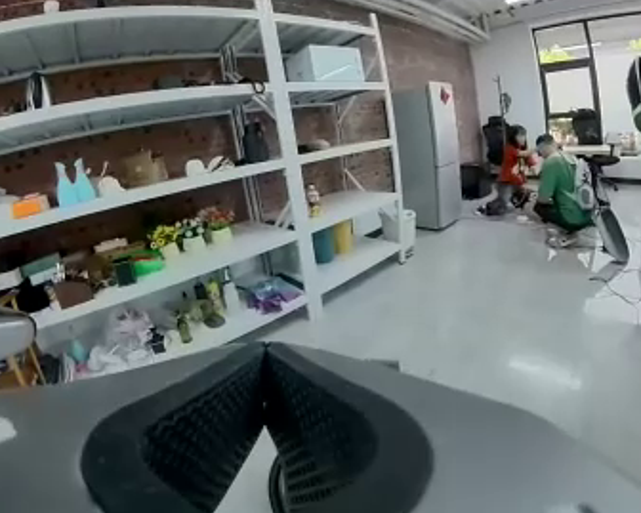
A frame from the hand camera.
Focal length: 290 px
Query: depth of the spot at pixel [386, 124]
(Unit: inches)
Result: 111.8 in
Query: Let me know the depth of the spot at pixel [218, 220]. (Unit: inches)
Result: 57.9 in
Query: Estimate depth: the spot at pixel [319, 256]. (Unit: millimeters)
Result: 2069 mm
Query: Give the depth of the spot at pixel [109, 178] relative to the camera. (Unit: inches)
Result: 39.3 in
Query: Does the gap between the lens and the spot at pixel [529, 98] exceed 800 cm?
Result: no
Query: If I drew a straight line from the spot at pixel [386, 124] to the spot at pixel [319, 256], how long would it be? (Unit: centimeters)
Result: 172.6 cm
